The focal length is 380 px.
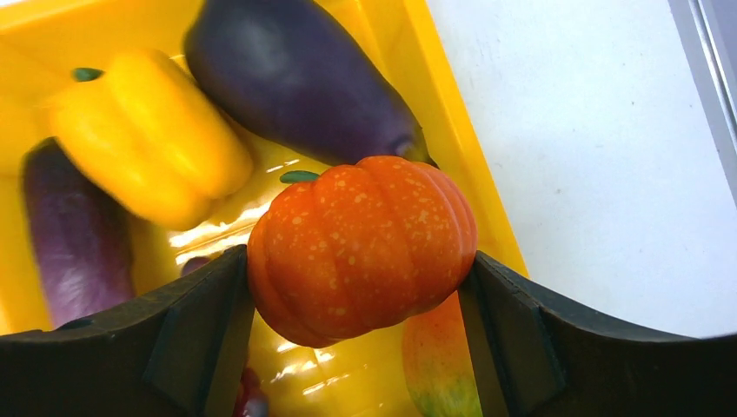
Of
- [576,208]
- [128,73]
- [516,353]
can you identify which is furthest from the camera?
[576,208]

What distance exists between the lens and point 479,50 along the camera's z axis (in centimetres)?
25.8

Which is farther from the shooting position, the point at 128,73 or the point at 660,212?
the point at 660,212

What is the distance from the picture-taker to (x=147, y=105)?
0.168 meters

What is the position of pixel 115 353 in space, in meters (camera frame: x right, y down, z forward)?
(-0.041, 0.024, 0.061)

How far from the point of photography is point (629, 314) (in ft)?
0.866

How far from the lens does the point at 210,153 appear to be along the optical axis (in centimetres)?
18.2

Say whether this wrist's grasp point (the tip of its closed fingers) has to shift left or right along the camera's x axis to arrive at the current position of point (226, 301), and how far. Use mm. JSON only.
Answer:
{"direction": "left", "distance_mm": 38}

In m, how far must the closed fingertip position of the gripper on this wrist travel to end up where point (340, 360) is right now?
0.120

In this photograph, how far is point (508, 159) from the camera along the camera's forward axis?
0.846 ft

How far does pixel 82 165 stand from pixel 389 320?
0.161 m

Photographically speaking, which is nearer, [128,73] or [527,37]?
[128,73]

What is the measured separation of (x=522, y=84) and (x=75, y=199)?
10.92 inches

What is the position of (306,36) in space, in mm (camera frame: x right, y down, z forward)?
(-28, -79, 174)

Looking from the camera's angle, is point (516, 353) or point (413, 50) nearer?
point (516, 353)

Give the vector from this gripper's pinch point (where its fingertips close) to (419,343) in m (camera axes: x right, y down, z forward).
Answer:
(0.032, 0.055, 0.054)

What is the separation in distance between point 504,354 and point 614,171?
0.745 feet

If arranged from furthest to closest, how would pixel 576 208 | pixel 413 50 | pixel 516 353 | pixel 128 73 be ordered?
1. pixel 576 208
2. pixel 413 50
3. pixel 128 73
4. pixel 516 353

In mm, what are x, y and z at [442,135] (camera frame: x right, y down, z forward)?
(41, -39, 202)

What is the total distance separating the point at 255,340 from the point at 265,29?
7.01 inches

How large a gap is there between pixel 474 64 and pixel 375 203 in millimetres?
192

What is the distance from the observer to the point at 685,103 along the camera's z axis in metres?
0.272

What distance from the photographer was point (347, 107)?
0.604 ft

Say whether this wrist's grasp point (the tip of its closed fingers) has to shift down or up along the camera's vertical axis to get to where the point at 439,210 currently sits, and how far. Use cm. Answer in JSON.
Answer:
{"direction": "up", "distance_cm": 1.7}

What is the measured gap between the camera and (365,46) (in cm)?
24.8

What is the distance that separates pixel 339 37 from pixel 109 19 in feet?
0.382

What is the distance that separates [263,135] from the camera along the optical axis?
0.202 meters
